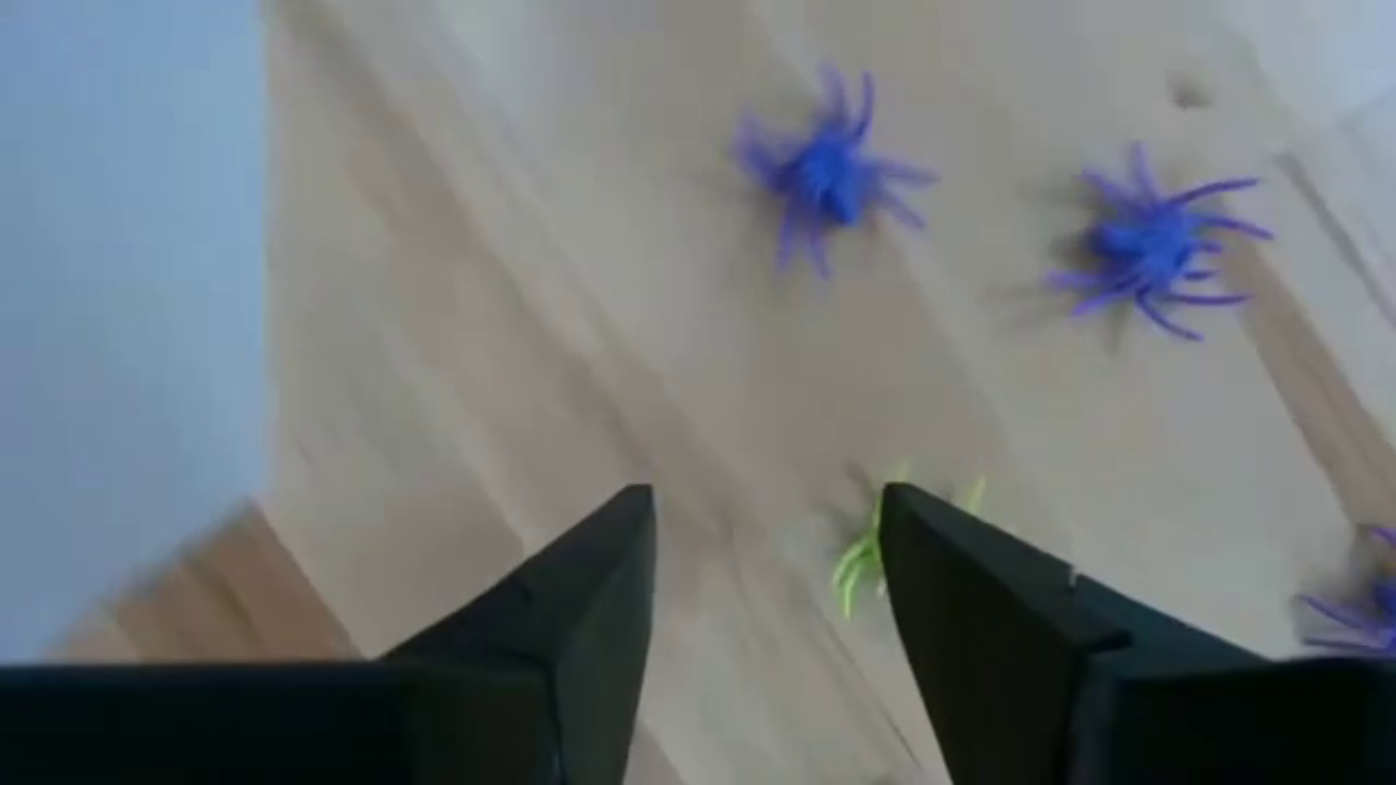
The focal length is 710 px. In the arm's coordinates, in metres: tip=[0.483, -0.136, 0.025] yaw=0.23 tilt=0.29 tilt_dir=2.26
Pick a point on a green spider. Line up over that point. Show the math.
Green spider: pixel (860, 563)
Going straight down, the gripper lands at: (785, 473)
Gap right in the image: about 0.014 m
Gap up in the image: about -0.018 m
Image right, in the arm's axes = (cos(yaw), sin(yaw)) = (cos(0.23), sin(0.23)) = (0.974, 0.228)
Image up, in the arm's axes = (-sin(yaw), cos(yaw)) = (-0.228, 0.974)
Move = gap right * image right + gap up * image up = 0.014 * (0.974, 0.228) + (-0.018) * (-0.228, 0.974) = (0.018, -0.014) m
Goal = tip + move = (0.483, -0.136) + (0.018, -0.014) = (0.501, -0.150) m
Distance to move = sqrt(0.018^2 + (-0.014)^2) = 0.023 m
Lined up already (within 0.02 m)? 0.023 >= 0.02, so no
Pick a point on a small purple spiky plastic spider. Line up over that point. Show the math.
Small purple spiky plastic spider: pixel (1360, 622)
Going straight down, the gripper lands at: (785, 473)
Gap right in the image: about 0.107 m
Gap up in the image: about -0.027 m
Image right, in the arm's axes = (cos(yaw), sin(yaw)) = (cos(0.23), sin(0.23)) = (0.974, 0.228)
Image up, in the arm's axes = (-sin(yaw), cos(yaw)) = (-0.228, 0.974)
Move = gap right * image right + gap up * image up = 0.107 * (0.974, 0.228) + (-0.027) * (-0.228, 0.974) = (0.110, -0.002) m
Goal = tip + move = (0.483, -0.136) + (0.110, -0.002) = (0.593, -0.138) m
Distance to move = sqrt(0.110^2 + (-0.002)^2) = 0.110 m
Lined up already (within 0.02 m)? 0.110 >= 0.02, so no
